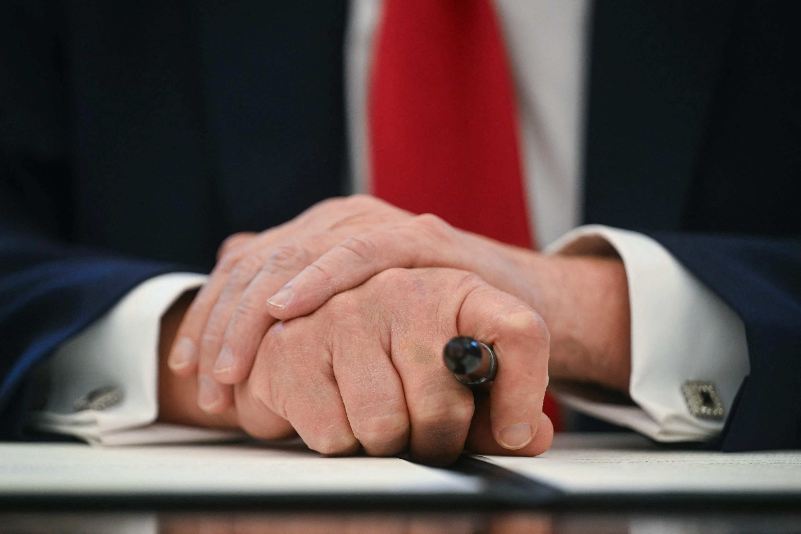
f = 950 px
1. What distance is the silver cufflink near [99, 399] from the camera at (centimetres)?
About 34.6 cm.
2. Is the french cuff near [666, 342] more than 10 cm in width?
No.
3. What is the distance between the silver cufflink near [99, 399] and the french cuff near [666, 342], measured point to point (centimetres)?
About 20.5 cm.
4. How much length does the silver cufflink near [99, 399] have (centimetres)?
About 1.9 cm.
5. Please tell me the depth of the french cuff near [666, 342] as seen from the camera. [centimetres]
About 34.1 cm.
